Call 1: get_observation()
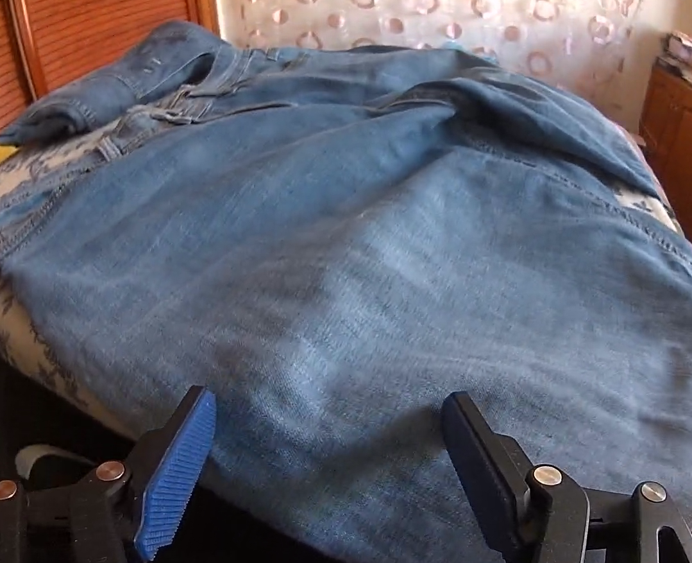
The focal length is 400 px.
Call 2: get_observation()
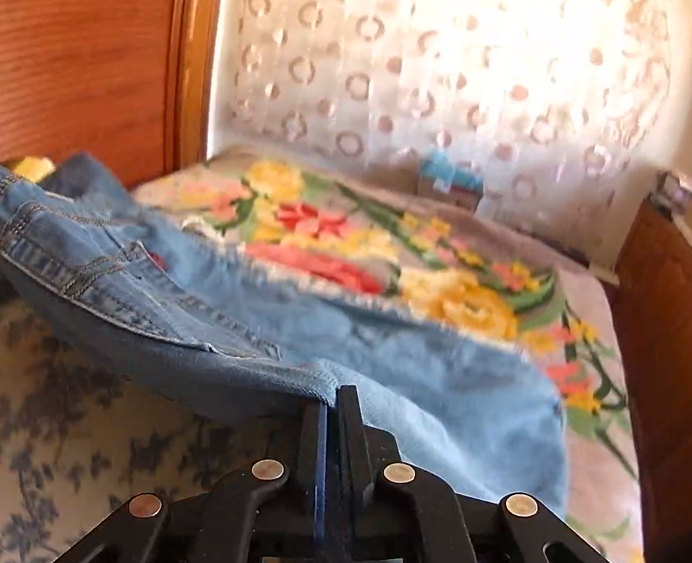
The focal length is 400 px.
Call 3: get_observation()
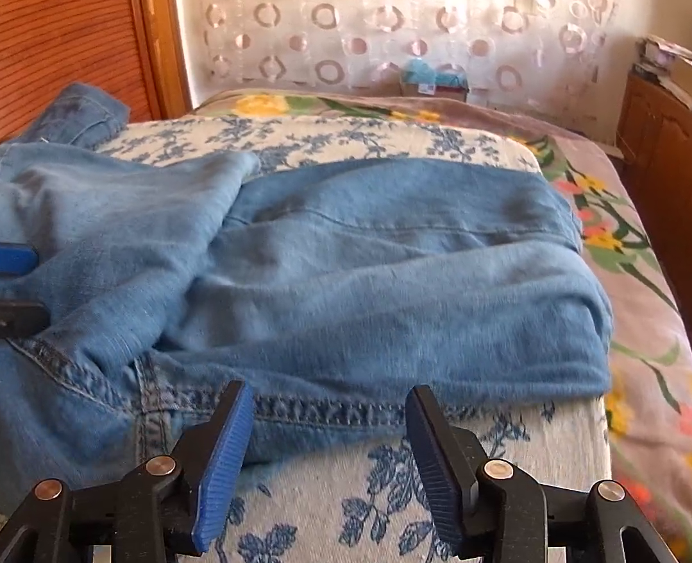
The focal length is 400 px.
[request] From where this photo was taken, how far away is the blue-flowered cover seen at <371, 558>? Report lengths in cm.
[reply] approximately 11.5 centimeters
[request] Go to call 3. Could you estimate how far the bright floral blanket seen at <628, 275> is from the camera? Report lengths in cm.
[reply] approximately 62.7 centimeters
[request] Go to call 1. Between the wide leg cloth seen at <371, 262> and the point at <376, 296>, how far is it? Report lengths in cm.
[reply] approximately 1.5 centimeters
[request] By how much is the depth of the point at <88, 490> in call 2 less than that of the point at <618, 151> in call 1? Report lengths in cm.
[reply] 9.2 centimeters
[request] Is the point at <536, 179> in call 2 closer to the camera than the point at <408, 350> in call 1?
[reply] no
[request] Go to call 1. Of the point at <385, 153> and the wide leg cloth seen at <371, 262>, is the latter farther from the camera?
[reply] no
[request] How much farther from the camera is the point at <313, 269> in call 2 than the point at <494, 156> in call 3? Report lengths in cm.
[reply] 57.4 centimeters
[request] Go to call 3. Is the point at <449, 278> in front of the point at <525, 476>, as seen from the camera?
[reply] no
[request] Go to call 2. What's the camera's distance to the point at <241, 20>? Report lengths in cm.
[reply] approximately 180.7 centimeters
